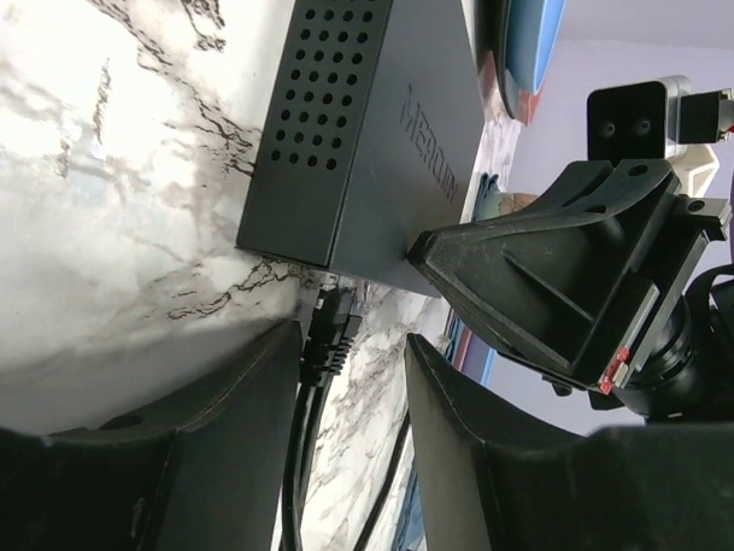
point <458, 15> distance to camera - 16.0 cm.
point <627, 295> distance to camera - 18.7 cm.
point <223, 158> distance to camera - 10.4 cm.
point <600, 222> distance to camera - 18.9 cm.
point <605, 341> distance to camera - 18.3 cm.
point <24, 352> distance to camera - 7.1 cm.
